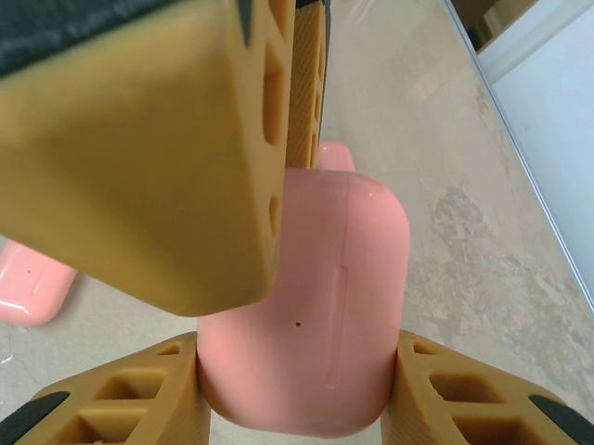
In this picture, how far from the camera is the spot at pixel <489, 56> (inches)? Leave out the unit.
24.9
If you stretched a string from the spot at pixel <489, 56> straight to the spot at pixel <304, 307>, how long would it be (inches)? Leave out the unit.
28.5
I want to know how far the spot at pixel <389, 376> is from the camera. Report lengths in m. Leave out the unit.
0.069
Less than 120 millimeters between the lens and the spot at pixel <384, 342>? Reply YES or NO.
YES.
